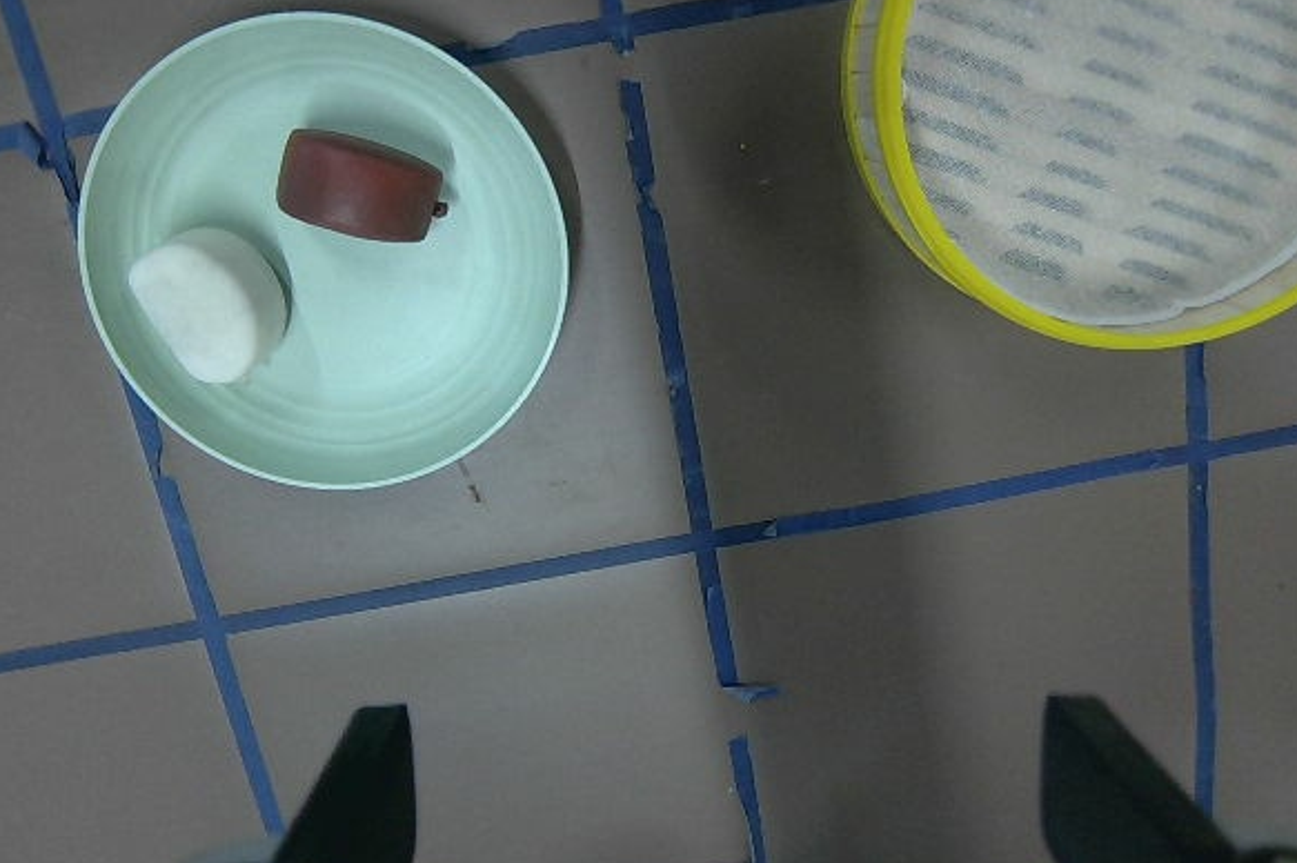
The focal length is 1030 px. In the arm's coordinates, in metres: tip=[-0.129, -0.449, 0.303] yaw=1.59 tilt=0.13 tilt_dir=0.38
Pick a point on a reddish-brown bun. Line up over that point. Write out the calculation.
Reddish-brown bun: at (365, 183)
Going straight down, the gripper lands at: (639, 328)
Offset right in the picture ≈ -0.107 m
Offset up in the picture ≈ 0.071 m
Picture right, in the arm's axes = (cos(yaw), sin(yaw)) = (cos(1.59), sin(1.59)) = (-0.019, 1.000)
Picture up, in the arm's axes = (-sin(yaw), cos(yaw)) = (-1.000, -0.019)
Move = offset right × picture right + offset up × picture up = -0.107 × (-0.019, 1.000) + 0.071 × (-1.000, -0.019) = (-0.069, -0.108) m
Target = tip + move = (-0.129, -0.449) + (-0.069, -0.108) = (-0.198, -0.557) m
Distance to move = √((-0.069)² + (-0.108)²) = 0.128 m
Lined up already (within 0.02 m)? 0.128 ≥ 0.02, so no
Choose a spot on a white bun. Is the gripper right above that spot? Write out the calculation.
White bun: at (212, 305)
Going straight down, the gripper lands at: (639, 328)
Offset right in the picture ≈ -0.173 m
Offset up in the picture ≈ 0.024 m
Picture right, in the arm's axes = (cos(yaw), sin(yaw)) = (cos(1.59), sin(1.59)) = (-0.019, 1.000)
Picture up, in the arm's axes = (-sin(yaw), cos(yaw)) = (-1.000, -0.019)
Move = offset right × picture right + offset up × picture up = -0.173 × (-0.019, 1.000) + 0.024 × (-1.000, -0.019) = (-0.021, -0.173) m
Target = tip + move = (-0.129, -0.449) + (-0.021, -0.173) = (-0.150, -0.622) m
Distance to move = √((-0.021)² + (-0.173)²) = 0.174 m
Lined up (within 0.02 m)? 0.174 ≥ 0.02, so no
